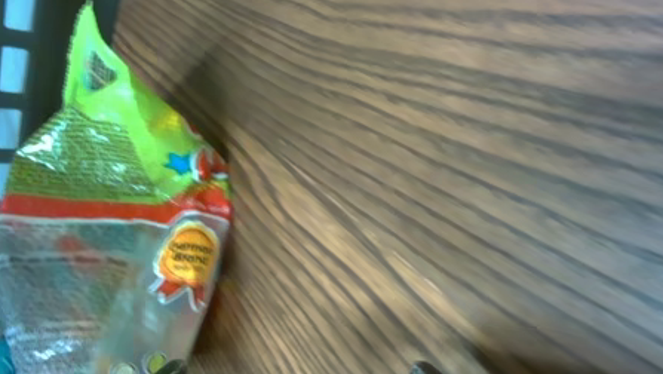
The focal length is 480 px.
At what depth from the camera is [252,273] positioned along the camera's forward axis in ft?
0.554

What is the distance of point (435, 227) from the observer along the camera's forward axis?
115 millimetres

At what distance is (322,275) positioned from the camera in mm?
142

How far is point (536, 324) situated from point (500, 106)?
0.045m

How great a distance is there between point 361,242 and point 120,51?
21.9cm

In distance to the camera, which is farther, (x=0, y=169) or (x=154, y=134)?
(x=0, y=169)

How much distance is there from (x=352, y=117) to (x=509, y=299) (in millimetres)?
63

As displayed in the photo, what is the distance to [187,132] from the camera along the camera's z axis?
171mm

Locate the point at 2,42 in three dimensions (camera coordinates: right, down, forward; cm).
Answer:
(-17.7, -7.8, 24.8)

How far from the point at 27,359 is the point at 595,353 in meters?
0.150

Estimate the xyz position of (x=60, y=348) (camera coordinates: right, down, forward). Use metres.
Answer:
(-0.083, 0.049, 0.139)

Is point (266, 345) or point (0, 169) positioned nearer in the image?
point (266, 345)

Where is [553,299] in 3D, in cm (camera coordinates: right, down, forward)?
(4.2, 2.2, 9.4)

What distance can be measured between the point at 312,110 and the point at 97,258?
0.091 m

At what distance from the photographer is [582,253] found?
0.300 ft

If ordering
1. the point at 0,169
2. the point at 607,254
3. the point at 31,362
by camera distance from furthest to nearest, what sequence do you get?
the point at 0,169 → the point at 31,362 → the point at 607,254

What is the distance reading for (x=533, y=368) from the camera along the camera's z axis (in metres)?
0.096

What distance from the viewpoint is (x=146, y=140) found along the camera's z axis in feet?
0.536

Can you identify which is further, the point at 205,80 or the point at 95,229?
the point at 205,80

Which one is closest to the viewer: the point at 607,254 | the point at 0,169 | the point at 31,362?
the point at 607,254

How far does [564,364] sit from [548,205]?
0.099ft

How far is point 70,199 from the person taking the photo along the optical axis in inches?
6.59

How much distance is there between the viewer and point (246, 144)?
175mm
